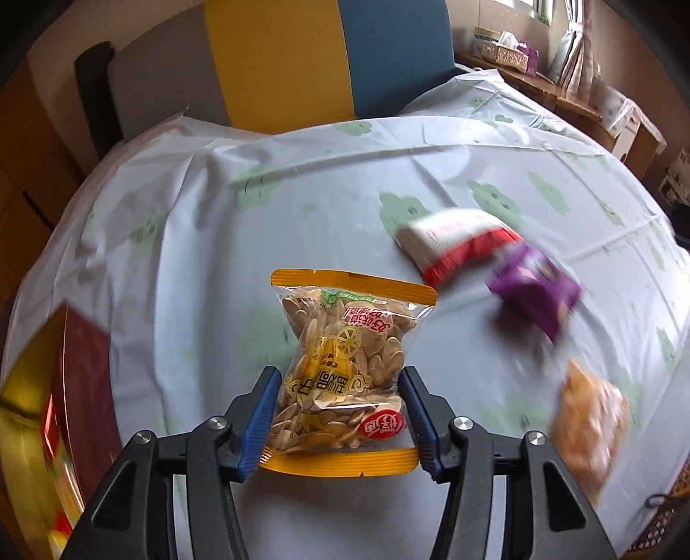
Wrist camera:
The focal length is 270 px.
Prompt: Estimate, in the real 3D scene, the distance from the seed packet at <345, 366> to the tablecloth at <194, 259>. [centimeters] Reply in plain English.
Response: Around 15.8 cm.

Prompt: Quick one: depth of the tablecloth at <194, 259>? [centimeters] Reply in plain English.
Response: I'd say 18.6 cm.

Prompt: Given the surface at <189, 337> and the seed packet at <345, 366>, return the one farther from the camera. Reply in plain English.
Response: I think the surface at <189, 337>.

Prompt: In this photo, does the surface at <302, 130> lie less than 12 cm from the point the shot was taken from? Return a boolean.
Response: false

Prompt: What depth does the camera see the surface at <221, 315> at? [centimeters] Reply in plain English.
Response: It's roughly 15.6 cm from the lens.

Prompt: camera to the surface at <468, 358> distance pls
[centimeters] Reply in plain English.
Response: I'd say 13.3 cm.

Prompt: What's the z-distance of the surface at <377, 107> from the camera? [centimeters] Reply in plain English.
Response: Maybe 65.8 cm.

